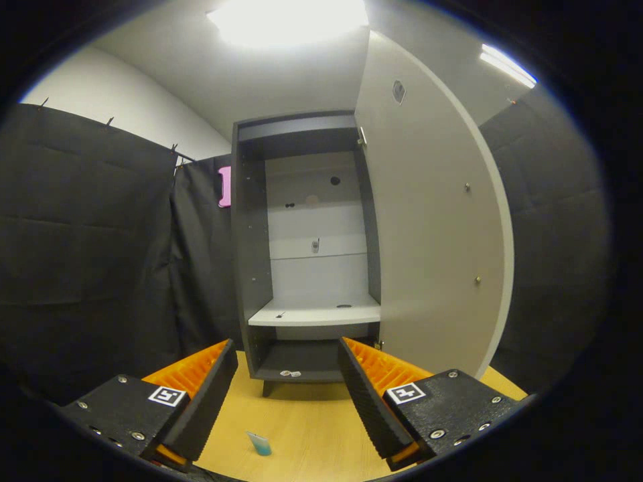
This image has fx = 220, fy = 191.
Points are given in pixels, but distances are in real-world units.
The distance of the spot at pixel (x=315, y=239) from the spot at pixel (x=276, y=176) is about 17cm.
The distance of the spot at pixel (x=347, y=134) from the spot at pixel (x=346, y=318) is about 31cm.
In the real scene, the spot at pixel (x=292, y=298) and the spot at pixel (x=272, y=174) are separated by 29cm, point to point.
